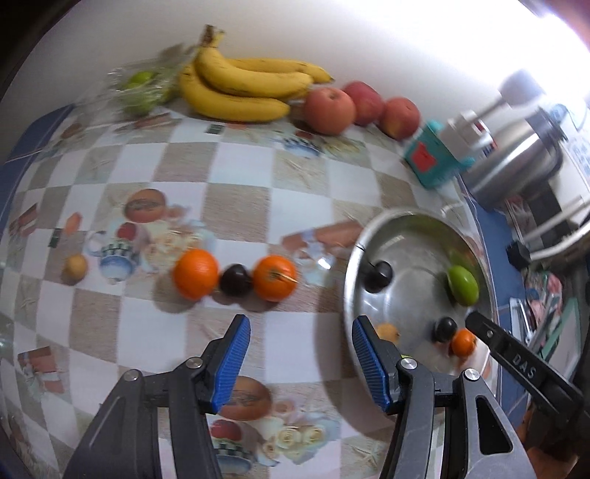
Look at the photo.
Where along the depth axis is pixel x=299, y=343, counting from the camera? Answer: Approx. 0.186 metres
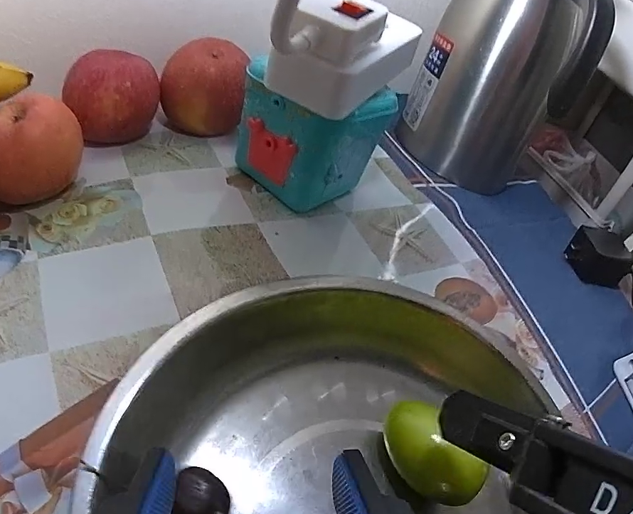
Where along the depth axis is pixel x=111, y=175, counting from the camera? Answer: Approx. 0.275 metres
